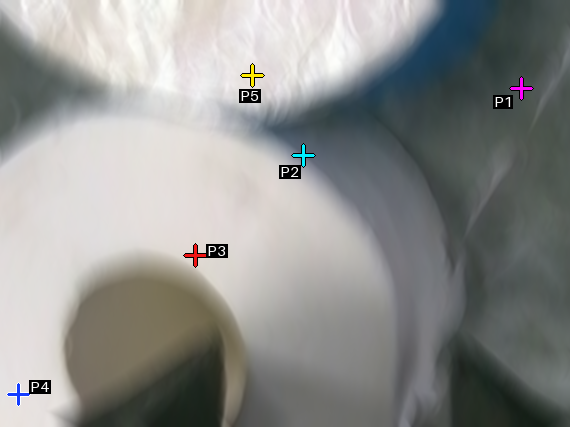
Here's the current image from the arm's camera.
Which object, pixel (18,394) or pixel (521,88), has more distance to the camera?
Pixel (521,88) lies farther out.
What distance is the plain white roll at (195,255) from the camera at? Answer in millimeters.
It's 139 millimetres away.
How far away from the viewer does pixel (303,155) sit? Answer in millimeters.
Roughly 137 millimetres from the viewpoint.
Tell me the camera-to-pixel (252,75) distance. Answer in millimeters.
Looks like 129 millimetres.
